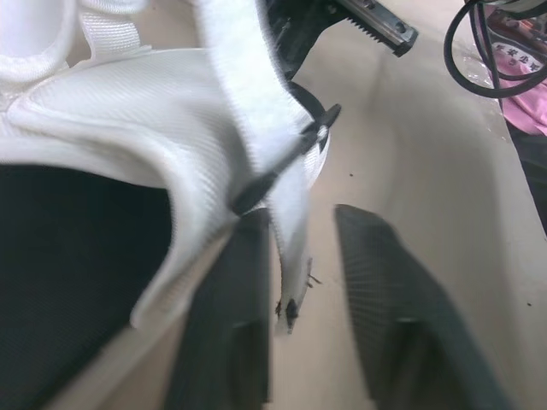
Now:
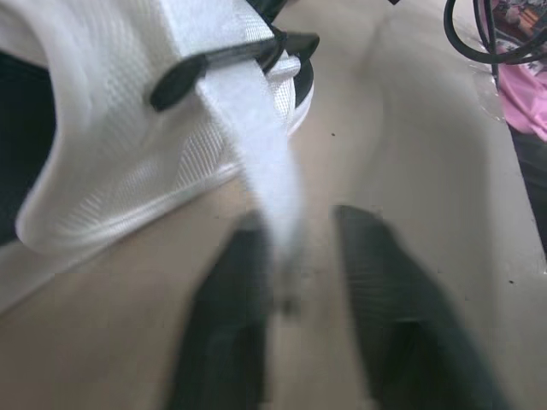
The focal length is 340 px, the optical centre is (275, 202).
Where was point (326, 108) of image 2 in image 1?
[342, 149]
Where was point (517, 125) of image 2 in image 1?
[524, 127]
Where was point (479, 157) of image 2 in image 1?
[488, 181]
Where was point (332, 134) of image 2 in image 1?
[350, 175]
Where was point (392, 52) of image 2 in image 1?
[397, 83]
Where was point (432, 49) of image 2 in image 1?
[434, 73]
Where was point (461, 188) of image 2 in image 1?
[474, 215]
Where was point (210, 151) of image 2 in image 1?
hidden
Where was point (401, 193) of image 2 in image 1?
[418, 227]
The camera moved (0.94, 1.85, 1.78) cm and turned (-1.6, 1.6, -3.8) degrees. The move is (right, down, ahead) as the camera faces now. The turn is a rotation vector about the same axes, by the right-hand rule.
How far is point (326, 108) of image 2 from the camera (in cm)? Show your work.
In image 1: (342, 149)
Lens distortion: small
Without the rotation = (342, 149) rotated by (1.6, -1.6, 3.8) degrees = (336, 144)
Disparity in y = 144 - 108 = 36 px
Pixels from centre = 144 - 202 = -58 px
Depth = (focal length * move down - pixels from centre * move ahead) / disparity = (340 * 1.85 - (-58) * 1.78) / 36 = (629 - (-103.24)) / 36 = 732.24 / 36 = 20.3 cm
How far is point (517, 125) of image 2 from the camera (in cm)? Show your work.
In image 1: (524, 127)
Lens distortion: small
Without the rotation = (524, 127) rotated by (1.6, -1.6, 3.8) degrees = (516, 135)
Disparity in y = 135 - 125 = 10 px
Pixels from centre = 135 - 202 = -67 px
Depth = (focal length * move down - pixels from centre * move ahead) / disparity = (340 * 1.85 - (-67) * 1.78) / 10 = (629 - (-119.26)) / 10 = 748.26 / 10 = 74.8 cm
